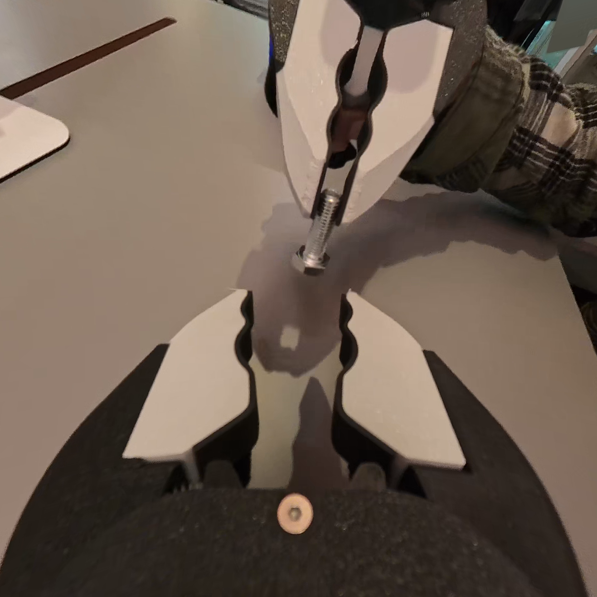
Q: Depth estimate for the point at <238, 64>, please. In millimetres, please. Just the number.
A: 440
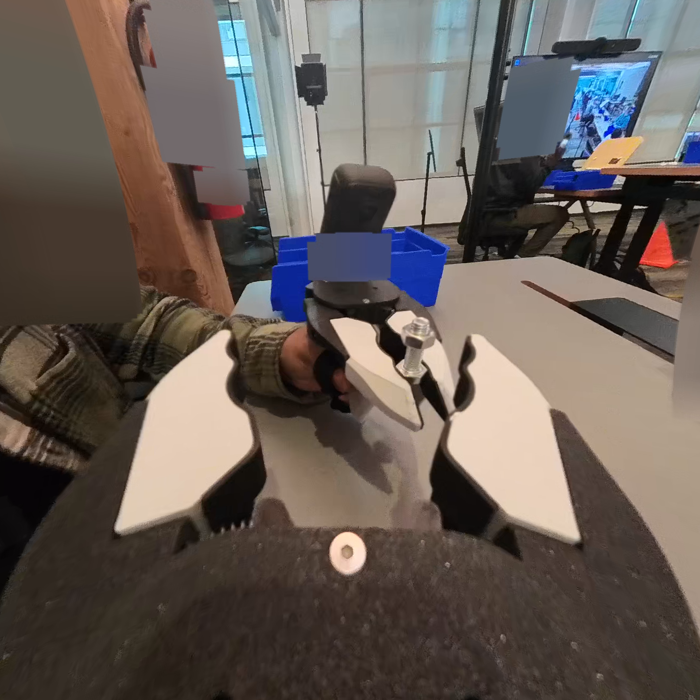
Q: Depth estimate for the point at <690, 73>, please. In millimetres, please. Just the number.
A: 4170
